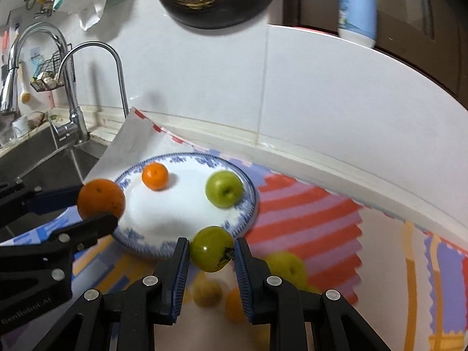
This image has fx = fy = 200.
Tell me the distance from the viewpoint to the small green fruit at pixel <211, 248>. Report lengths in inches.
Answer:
4.6 in
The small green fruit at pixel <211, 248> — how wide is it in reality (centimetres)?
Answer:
2.9 cm
